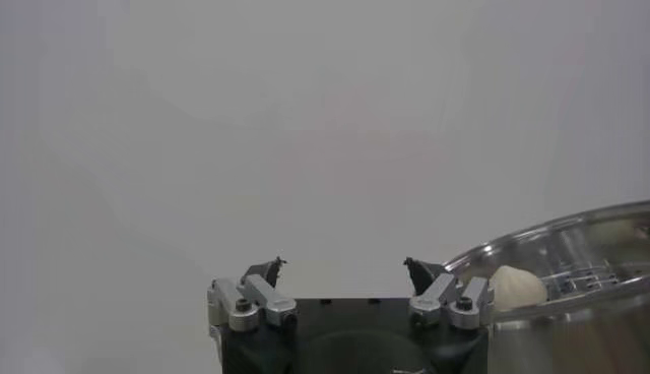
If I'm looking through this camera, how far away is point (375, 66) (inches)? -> Relative to the camera, point (375, 66) sits at a depth of 26.8 in.
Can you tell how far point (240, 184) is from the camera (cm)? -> In camera coordinates, point (240, 184) has a depth of 64.9 cm.
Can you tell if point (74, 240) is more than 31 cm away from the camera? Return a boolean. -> True
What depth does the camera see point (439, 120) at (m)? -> Looking through the camera, point (439, 120) is about 0.681 m away.
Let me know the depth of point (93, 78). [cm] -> The estimated depth of point (93, 78) from the camera is 63.5 cm.
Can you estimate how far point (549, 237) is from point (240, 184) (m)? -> The Euclidean distance from point (240, 184) to point (549, 237) measures 0.519 m.
